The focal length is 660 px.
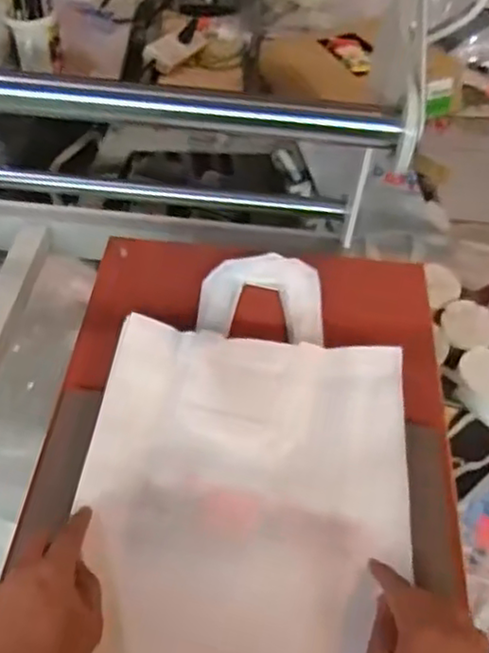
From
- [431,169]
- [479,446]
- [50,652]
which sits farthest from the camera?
[431,169]

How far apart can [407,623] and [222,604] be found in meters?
0.154

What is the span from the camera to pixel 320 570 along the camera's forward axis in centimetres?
58.7

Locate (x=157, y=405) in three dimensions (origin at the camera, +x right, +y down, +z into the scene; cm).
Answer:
(-8.9, 8.0, 67.3)

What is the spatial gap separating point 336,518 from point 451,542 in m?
0.105

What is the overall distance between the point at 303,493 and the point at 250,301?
25.0cm

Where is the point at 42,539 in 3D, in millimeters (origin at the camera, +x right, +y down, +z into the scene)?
(-168, 176, 553)

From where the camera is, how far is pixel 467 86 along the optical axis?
3.893ft

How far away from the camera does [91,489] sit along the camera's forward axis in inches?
24.38

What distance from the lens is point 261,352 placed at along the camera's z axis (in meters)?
0.721

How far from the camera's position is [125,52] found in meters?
1.255

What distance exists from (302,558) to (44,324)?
1.822 ft

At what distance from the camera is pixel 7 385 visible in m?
0.908

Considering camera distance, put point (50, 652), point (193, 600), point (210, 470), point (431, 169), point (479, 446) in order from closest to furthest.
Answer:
point (50, 652), point (193, 600), point (210, 470), point (479, 446), point (431, 169)

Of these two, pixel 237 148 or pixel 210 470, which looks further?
pixel 237 148

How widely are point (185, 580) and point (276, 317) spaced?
321mm

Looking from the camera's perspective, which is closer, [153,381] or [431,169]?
[153,381]

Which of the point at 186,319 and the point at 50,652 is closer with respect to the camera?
the point at 50,652

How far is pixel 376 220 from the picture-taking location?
58.32 inches

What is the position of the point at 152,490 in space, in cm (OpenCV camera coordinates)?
(-8.7, 15.4, 62.8)

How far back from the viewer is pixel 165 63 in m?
1.176

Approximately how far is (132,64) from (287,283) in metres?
0.680

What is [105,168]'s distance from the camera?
3.908 feet
